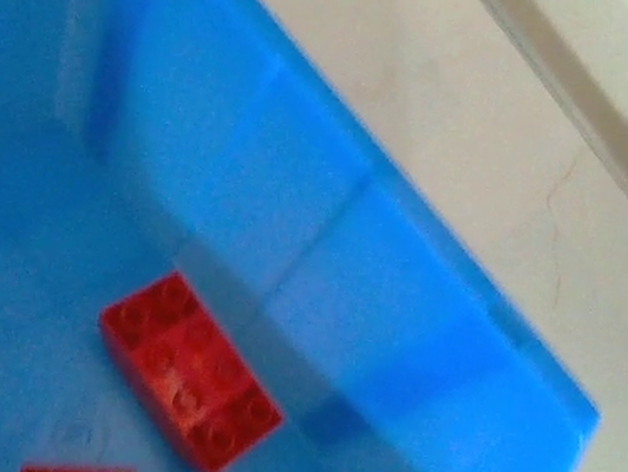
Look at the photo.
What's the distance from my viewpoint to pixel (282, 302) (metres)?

It's about 0.211 metres away.

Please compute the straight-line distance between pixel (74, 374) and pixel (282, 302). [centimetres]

Roughly 7.2 centimetres.

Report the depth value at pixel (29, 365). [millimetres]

207 millimetres.

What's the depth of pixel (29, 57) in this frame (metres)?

The camera is 0.220 metres from pixel (29, 57).

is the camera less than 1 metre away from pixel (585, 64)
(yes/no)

Yes

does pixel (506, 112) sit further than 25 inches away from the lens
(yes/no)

No

